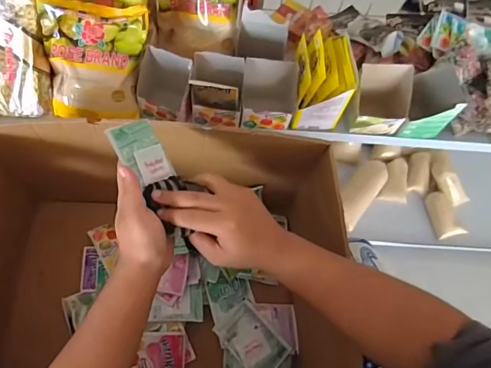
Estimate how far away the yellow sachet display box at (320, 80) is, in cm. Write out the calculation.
Opposite edges: (322, 30), (316, 130)
True span ~ 16.9 cm
Apparent span = sqrt((322 - 316)**2 + (130 - 30)**2) = 100 px
Focal length ~ 400 px
Depth = focal length * true span / apparent span = 400 * 16.9 / 100 = 67.6 cm
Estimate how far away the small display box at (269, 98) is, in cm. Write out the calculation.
Opposite edges: (268, 59), (268, 129)
True span ~ 11.8 cm
Apparent span = 129 - 59 = 70 px
Depth = focal length * true span / apparent span = 400 * 11.8 / 70 = 67.4 cm
